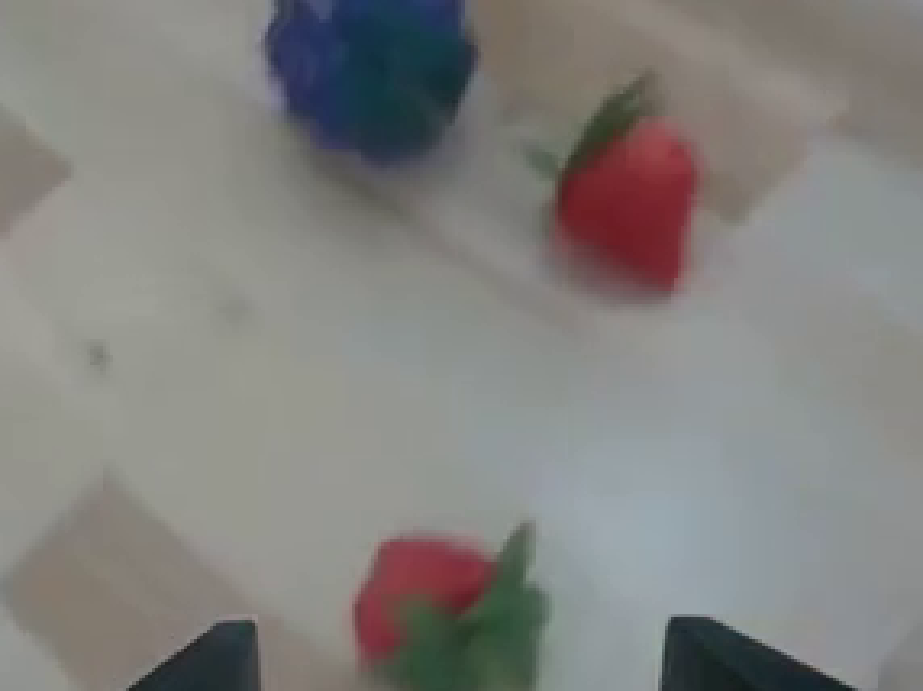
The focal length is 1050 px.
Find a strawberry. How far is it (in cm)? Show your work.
Location: (630, 169)
Opposite edges: (602, 255), (677, 131)
Span in the image = √((677 - 602)² + (255 - 131)²) = 145 px
Physical span ≈ 3.0 cm
Depth = focal length × physical span / span in the image = 1050 × 3.0 / 145 = 21.7 cm
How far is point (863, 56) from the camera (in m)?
0.259
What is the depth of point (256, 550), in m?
0.229
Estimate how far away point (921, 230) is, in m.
0.237
